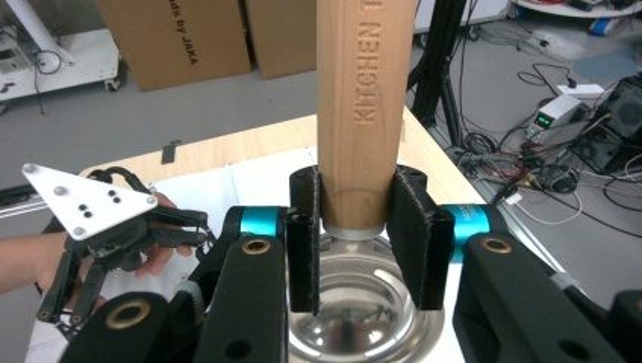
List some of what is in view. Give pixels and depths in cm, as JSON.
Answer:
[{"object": "handle", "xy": [364, 97], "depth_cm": 8.8}]

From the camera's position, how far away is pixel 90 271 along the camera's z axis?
0.276m

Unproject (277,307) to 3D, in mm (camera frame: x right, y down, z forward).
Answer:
(-7, 20, 51)

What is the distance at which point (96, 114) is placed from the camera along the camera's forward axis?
1697mm

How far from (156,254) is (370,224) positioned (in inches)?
12.19

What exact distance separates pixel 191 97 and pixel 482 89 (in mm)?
1545

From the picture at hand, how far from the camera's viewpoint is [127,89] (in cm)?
183.2

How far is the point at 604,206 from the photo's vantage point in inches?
47.61

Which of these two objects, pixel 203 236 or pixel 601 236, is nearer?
pixel 203 236

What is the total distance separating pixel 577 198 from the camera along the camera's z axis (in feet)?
4.062

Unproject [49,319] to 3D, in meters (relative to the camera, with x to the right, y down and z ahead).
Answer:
(-0.209, 0.107, 0.252)

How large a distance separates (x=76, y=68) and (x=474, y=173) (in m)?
2.125

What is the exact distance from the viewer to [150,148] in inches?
59.57

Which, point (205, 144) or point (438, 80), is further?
point (438, 80)

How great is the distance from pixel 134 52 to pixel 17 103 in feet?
2.483

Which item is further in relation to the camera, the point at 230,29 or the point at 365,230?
the point at 230,29

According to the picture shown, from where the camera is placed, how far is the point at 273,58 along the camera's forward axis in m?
1.795

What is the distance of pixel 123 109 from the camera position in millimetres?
1717
